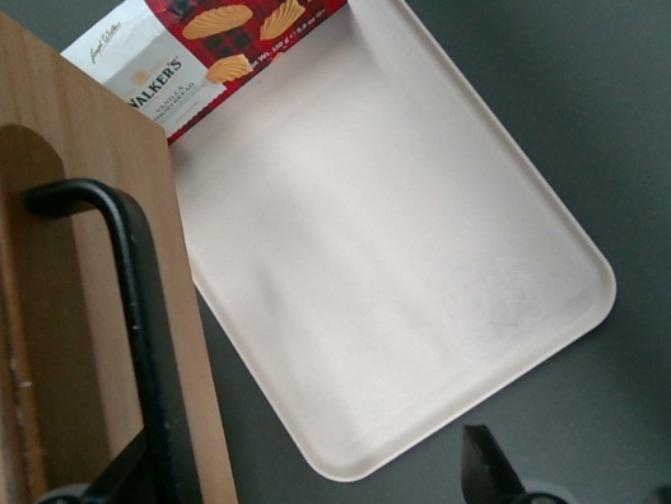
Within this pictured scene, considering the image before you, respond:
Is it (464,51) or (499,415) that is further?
(464,51)

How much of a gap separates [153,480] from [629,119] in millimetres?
391

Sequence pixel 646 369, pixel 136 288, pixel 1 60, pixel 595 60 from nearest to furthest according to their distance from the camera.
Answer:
pixel 136 288, pixel 1 60, pixel 646 369, pixel 595 60

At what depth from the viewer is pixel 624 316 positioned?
353 mm

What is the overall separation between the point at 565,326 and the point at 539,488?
12.2 cm

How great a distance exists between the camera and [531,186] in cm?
37.1

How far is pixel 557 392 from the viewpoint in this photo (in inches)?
14.08

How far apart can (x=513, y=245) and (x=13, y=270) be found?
325mm

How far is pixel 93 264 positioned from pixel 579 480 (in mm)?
358

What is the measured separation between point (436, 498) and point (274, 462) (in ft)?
0.43

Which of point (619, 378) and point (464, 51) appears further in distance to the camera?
point (464, 51)

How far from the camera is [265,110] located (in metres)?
0.41

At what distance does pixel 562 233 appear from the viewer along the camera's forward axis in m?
0.36

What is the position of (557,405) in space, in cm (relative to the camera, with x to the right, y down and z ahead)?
(16.5, 11.4, 35.7)

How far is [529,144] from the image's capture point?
0.38 m

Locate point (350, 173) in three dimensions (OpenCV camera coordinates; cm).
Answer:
(1.2, -6.3, 39.8)

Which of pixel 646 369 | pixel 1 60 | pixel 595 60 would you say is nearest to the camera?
pixel 1 60

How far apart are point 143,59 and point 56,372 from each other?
260 millimetres

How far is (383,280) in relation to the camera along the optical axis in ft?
1.27

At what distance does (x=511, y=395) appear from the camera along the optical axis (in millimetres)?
364

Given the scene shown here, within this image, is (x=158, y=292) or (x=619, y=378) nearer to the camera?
(x=158, y=292)

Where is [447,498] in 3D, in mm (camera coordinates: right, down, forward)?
(86, 189, 367)

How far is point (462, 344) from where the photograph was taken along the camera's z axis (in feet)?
1.22
